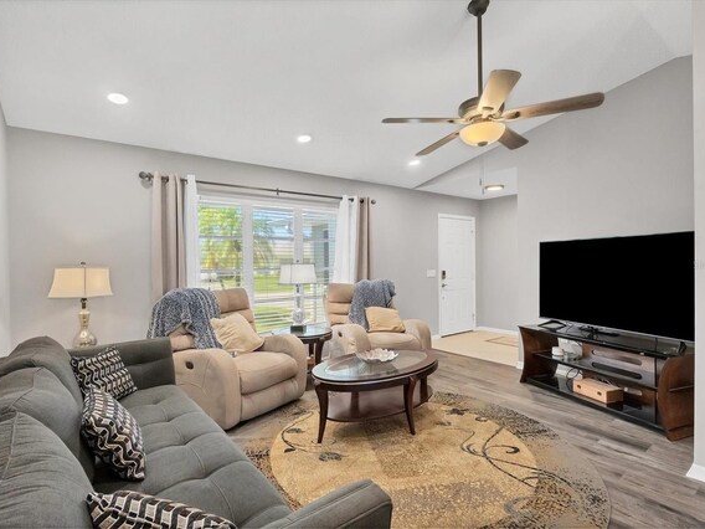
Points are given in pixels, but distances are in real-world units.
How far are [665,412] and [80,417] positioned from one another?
3607 millimetres

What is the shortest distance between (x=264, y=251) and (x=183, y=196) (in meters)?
1.13

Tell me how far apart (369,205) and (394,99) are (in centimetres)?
190

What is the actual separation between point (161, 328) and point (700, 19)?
425cm

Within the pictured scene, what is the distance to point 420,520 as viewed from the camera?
1.78m

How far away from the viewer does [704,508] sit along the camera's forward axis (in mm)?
1954

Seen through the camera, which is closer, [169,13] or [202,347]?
[169,13]

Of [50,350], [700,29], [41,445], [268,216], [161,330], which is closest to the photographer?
[41,445]

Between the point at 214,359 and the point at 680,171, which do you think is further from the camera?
the point at 680,171

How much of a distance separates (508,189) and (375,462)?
4.90m

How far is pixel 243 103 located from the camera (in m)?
3.11

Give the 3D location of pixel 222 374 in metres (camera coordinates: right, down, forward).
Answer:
(-0.96, 0.81, 2.65)

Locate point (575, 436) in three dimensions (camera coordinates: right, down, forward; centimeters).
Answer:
(162, 125, 270)

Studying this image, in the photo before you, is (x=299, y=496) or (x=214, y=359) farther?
(x=214, y=359)

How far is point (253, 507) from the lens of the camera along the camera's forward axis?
48.4 inches

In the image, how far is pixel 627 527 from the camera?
1.79 meters

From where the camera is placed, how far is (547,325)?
3.88m

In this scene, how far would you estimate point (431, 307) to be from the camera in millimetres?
6046

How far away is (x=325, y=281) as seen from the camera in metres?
5.03

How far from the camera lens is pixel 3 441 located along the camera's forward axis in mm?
849

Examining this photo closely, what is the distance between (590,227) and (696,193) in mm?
1555

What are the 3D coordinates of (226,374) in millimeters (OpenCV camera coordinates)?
(-939, 815, 2659)

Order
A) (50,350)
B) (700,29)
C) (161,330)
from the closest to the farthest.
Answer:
(50,350), (700,29), (161,330)
